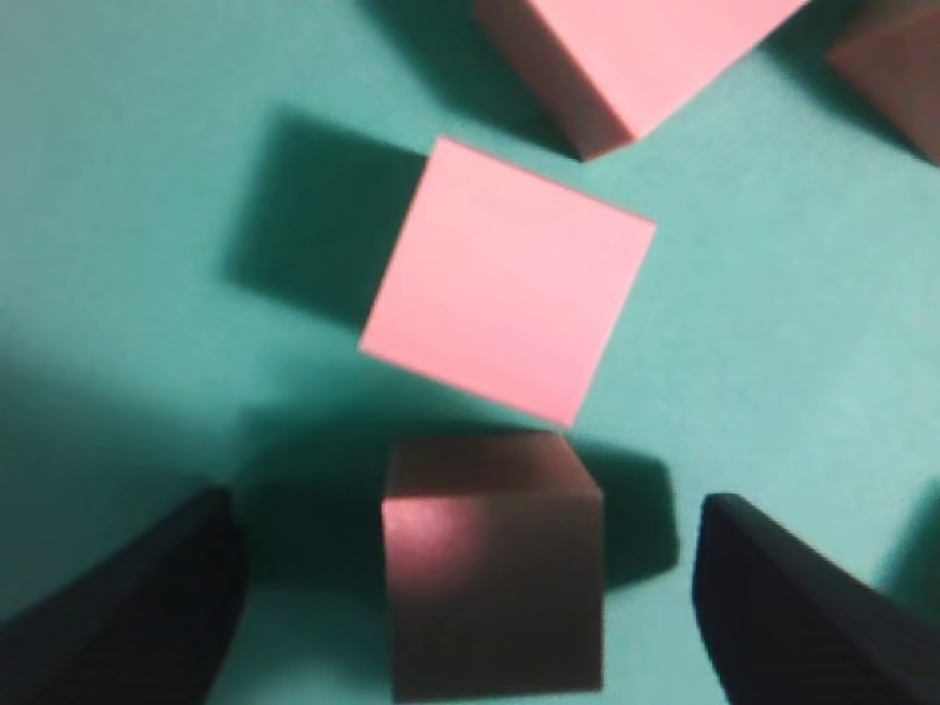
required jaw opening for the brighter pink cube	3.0 centimetres
